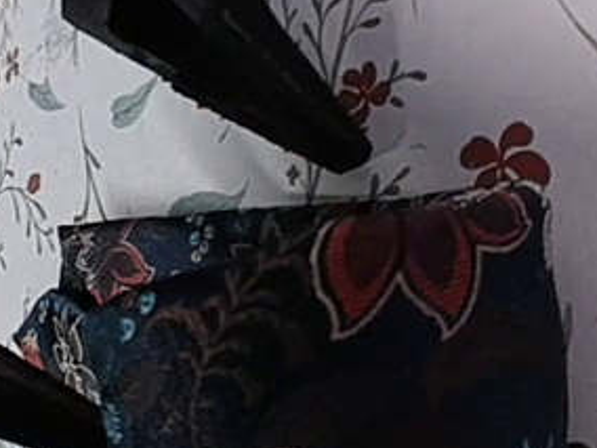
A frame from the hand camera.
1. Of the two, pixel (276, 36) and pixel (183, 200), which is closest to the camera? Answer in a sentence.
Between pixel (183, 200) and pixel (276, 36), the nearer to the camera turns out to be pixel (276, 36).
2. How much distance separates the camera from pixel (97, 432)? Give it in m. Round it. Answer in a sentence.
Seen from the camera, pixel (97, 432) lies at a depth of 0.11 meters.
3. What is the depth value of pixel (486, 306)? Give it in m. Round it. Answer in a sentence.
From the viewpoint of this photo, pixel (486, 306) is 0.08 meters away.
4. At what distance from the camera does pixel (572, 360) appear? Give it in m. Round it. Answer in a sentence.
In camera coordinates, pixel (572, 360) has a depth of 0.11 meters.
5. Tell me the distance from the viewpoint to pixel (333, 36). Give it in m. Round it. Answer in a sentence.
In this image, the depth of pixel (333, 36) is roughly 0.15 meters.
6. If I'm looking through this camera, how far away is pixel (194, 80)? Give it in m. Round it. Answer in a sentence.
Pixel (194, 80) lies at roughly 0.15 meters from the camera.
